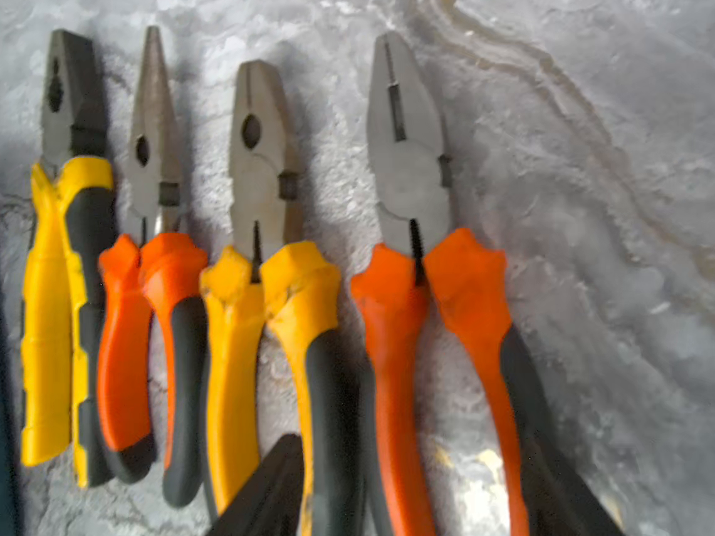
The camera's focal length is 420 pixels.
What is the depth separation between point x=401, y=405 and point x=221, y=30, the farther of the two? Roughly is fine. Reply in plain English.
How much farther point x=221, y=30 is than point x=401, y=405 from the camera: 4 cm.
How far is point x=467, y=417 from where the picture was taken? Roughly is fine. Reply in plain English.
The range from the camera to point x=467, y=417 is 13 cm.
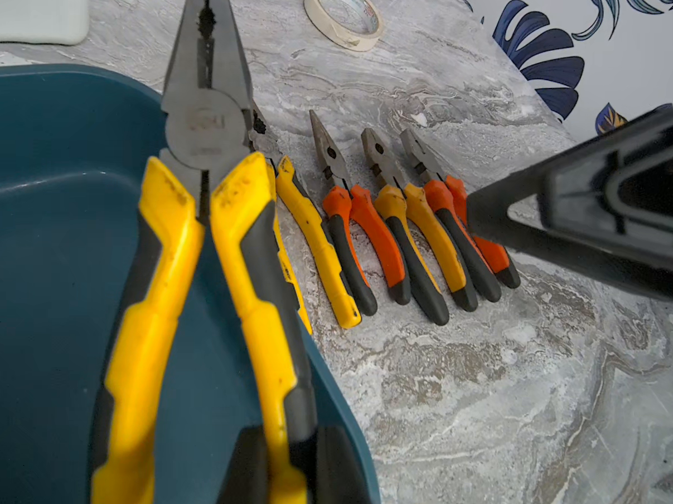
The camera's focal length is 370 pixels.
What is the depth separation between point x=221, y=201 and point x=426, y=417, the farther of the two? Roughly is fine. Reply in plain English.
How much farther point x=426, y=417 is than point x=221, y=201 from the camera: 17 cm.
How far is point x=489, y=443 from where the picture was taken? Roughly is fine. Reply in plain English.
The range from the camera to point x=489, y=443 is 27 cm.
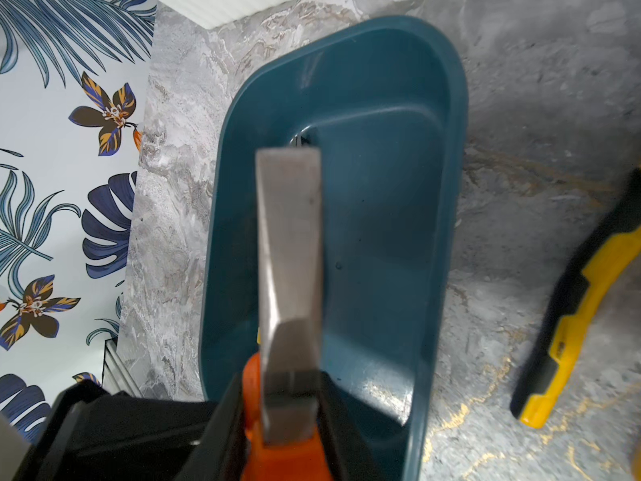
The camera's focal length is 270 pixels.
What is the depth separation between point x=506, y=57 and point x=238, y=29, the farther of the two? Roughly is fine. Reply in plain English.
How much farther point x=238, y=29 is than point x=506, y=57 from the camera: 14 cm.
How far is point x=412, y=183 from where the picture was taken? Roughly is fine. Reply in plain English.
The range from the camera to point x=412, y=183 is 18 cm.
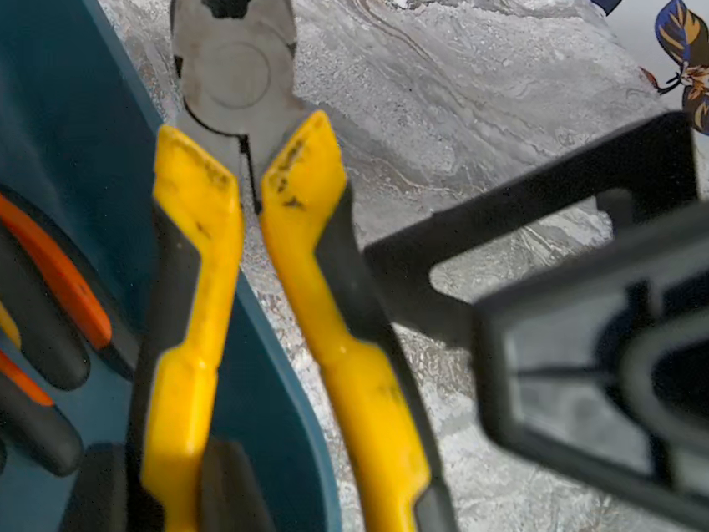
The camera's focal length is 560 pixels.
What is the depth separation between point x=60, y=147 and point x=372, y=54, the farther of the two? Roughly is fine. Reply in plain English.
How much farther point x=372, y=54 is than point x=60, y=147 from the camera: 18 cm.
How far is point x=277, y=123 from where the picture was taken? Roughly is fine. Reply in plain English.
The range from the camera to point x=277, y=123 is 10 cm.
